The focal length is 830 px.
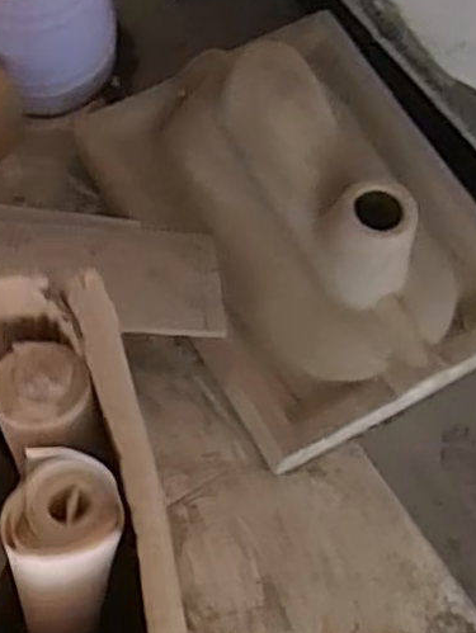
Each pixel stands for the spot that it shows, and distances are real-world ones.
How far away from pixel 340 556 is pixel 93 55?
2.459 ft

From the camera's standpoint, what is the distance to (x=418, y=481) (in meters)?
1.051

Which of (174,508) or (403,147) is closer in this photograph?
(174,508)

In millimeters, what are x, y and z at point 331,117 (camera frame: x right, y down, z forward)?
(109, -234, 1006)

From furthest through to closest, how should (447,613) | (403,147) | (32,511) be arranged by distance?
(403,147) > (447,613) > (32,511)

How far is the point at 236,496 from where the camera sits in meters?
1.015

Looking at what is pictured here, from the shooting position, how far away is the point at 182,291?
0.977 m

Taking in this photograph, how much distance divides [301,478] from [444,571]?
20.3 cm

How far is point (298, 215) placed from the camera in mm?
1002

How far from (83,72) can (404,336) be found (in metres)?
0.581

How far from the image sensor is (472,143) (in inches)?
44.86

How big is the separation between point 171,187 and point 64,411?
2.008ft

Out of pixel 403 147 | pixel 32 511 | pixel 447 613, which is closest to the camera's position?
pixel 32 511

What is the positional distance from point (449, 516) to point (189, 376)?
369 mm

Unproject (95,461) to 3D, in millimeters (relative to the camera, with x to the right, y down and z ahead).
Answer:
(-88, 90, 503)

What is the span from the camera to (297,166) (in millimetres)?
1003

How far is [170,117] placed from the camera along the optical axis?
3.638 ft

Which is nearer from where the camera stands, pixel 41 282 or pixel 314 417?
pixel 41 282

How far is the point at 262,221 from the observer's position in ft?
3.366

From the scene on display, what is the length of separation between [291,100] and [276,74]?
1.41 inches

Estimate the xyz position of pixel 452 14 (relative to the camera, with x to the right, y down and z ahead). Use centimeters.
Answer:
(27.4, -38.8, 112.3)

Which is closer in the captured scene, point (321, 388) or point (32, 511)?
point (32, 511)

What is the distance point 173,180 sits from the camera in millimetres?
1077
